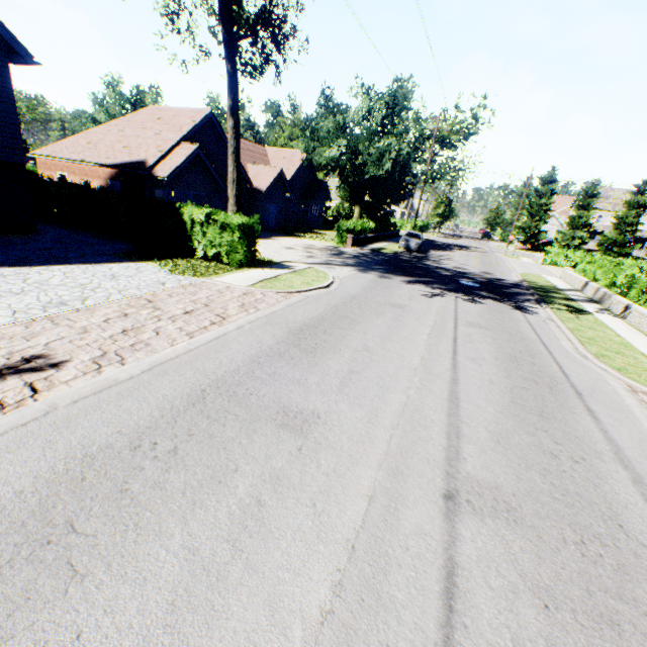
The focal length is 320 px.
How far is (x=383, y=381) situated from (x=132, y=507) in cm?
467

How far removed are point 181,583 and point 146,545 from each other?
0.54m

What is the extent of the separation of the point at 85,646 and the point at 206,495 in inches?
56.1

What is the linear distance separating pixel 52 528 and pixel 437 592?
3.75 m

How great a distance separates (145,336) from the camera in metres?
6.97

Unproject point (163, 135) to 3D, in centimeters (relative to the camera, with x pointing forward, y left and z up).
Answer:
(2061, 1021, 1195)

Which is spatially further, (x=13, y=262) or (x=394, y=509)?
(x=13, y=262)

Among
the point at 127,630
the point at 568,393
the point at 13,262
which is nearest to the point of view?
the point at 127,630

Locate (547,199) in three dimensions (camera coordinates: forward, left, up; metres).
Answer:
(48.00, -33.22, 18.38)

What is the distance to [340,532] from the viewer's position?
11.5ft

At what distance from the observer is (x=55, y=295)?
8531mm

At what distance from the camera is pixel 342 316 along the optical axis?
396 inches

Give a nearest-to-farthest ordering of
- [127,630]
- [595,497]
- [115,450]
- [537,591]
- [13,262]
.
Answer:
[127,630] → [537,591] → [115,450] → [595,497] → [13,262]

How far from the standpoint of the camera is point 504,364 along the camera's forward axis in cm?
835

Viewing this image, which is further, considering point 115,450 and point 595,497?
point 595,497

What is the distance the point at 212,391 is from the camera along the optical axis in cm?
554

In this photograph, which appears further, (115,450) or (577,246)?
(577,246)

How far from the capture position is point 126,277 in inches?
426

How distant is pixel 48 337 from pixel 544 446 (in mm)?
9362

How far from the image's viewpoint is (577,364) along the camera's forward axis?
9.05m

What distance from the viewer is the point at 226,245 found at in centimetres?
1366

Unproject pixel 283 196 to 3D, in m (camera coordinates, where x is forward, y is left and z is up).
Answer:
(31.20, 3.85, 12.24)

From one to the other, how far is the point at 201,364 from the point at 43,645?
167 inches
